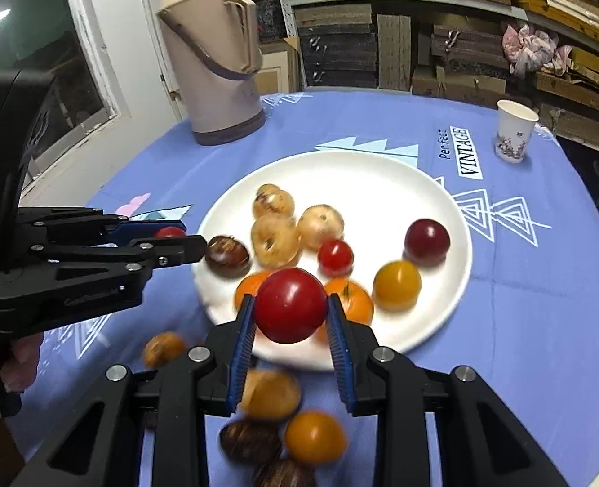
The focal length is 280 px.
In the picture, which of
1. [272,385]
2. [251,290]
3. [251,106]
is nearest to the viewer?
[272,385]

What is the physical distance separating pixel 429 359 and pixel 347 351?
14.3 centimetres

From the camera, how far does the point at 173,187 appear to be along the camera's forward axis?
411mm

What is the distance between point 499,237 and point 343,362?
0.27 meters

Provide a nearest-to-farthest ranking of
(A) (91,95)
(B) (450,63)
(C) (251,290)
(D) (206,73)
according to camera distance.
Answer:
(C) (251,290), (D) (206,73), (B) (450,63), (A) (91,95)

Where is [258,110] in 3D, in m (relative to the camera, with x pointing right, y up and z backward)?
(-0.082, 0.269, -0.511)

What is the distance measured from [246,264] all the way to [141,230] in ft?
0.35

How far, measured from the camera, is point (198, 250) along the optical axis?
17.1cm

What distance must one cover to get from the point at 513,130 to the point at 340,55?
3.775ft

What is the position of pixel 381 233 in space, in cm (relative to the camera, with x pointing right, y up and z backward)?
(8.2, 1.0, -26.8)

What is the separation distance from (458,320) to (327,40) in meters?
1.39

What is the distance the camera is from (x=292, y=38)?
111.5 centimetres

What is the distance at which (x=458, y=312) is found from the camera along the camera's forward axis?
20.0 cm

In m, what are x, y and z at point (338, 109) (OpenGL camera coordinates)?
(0.082, 0.273, -0.514)

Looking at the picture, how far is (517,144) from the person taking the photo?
0.30 m

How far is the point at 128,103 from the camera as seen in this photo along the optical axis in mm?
1119

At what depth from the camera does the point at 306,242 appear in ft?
0.83

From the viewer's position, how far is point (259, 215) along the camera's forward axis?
0.26 m

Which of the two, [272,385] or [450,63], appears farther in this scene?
[450,63]

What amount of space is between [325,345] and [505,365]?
15.1cm

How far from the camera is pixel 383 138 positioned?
41.5 cm

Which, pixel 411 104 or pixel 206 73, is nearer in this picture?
pixel 206 73

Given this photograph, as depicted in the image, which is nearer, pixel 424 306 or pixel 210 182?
pixel 424 306
